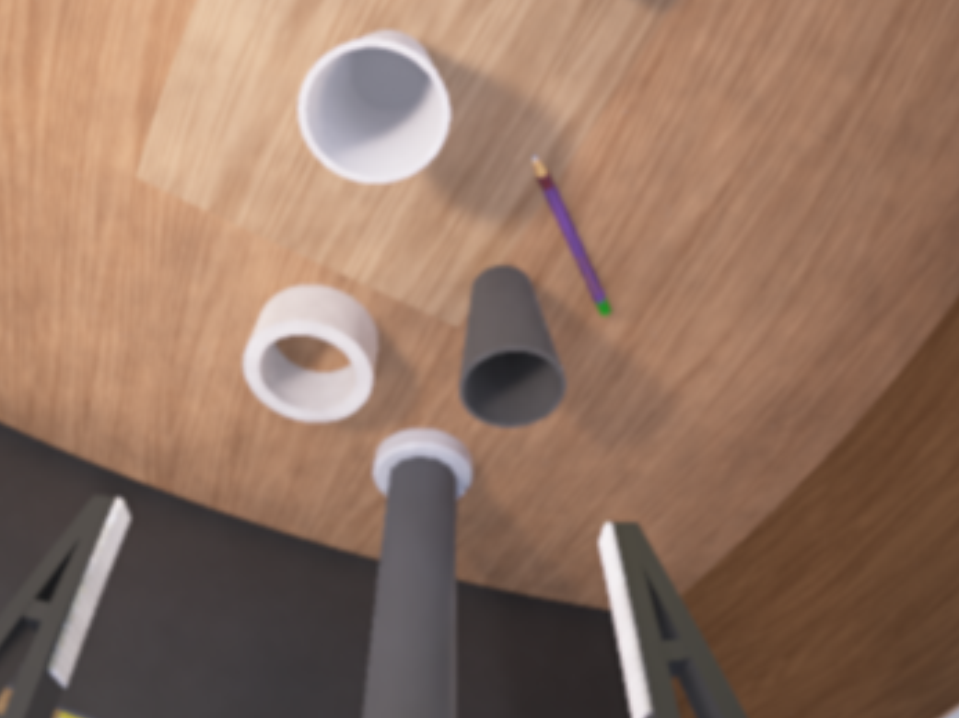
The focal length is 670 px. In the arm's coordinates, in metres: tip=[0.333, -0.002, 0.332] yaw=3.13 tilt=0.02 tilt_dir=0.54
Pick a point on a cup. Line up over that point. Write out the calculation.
Cup: pixel (374, 109)
Where the gripper would land: (425, 64)
Error right in the image ≈ -0.034 m
Error up in the image ≈ -0.039 m
Image right, in the arm's axes = (cos(yaw), sin(yaw)) = (cos(3.13), sin(3.13)) = (-1.000, 0.012)
Image up, in the arm's axes = (-sin(yaw), cos(yaw)) = (-0.012, -1.000)
Move = error right · image right + error up · image up = -0.034 · (-1.000, 0.012) + (-0.039) · (-0.012, -1.000) = (0.034, 0.039) m
Target = tip + move = (0.333, -0.002) + (0.034, 0.039) = (0.367, 0.037) m
Length of the move = √(0.034² + 0.039²) = 0.052 m
Lined up to begin with (within 0.02 m)? 0.052 ≥ 0.02, so no
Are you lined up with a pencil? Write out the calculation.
Pencil: pixel (570, 238)
Where the gripper would land: (425, 64)
Error right in the image ≈ 0.106 m
Error up in the image ≈ -0.128 m
Image right, in the arm's axes = (cos(yaw), sin(yaw)) = (cos(3.13), sin(3.13)) = (-1.000, 0.012)
Image up, in the arm's axes = (-sin(yaw), cos(yaw)) = (-0.012, -1.000)
Move = error right · image right + error up · image up = 0.106 · (-1.000, 0.012) + (-0.128) · (-0.012, -1.000) = (-0.104, 0.129) m
Target = tip + move = (0.333, -0.002) + (-0.104, 0.129) = (0.229, 0.127) m
Length of the move = √((-0.104)² + 0.129²) = 0.166 m
Lined up (within 0.02 m)? 0.166 ≥ 0.02, so no
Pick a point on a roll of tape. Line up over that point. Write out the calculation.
Roll of tape: pixel (299, 382)
Where the gripper would land: (425, 64)
Error right in the image ≈ -0.097 m
Error up in the image ≈ -0.268 m
Image right, in the arm's axes = (cos(yaw), sin(yaw)) = (cos(3.13), sin(3.13)) = (-1.000, 0.012)
Image up, in the arm's axes = (-sin(yaw), cos(yaw)) = (-0.012, -1.000)
Move = error right · image right + error up · image up = -0.097 · (-1.000, 0.012) + (-0.268) · (-0.012, -1.000) = (0.100, 0.267) m
Target = tip + move = (0.333, -0.002) + (0.100, 0.267) = (0.433, 0.265) m
Length of the move = √(0.100² + 0.267²) = 0.285 m
Lined up to begin with (within 0.02 m)? 0.285 ≥ 0.02, so no
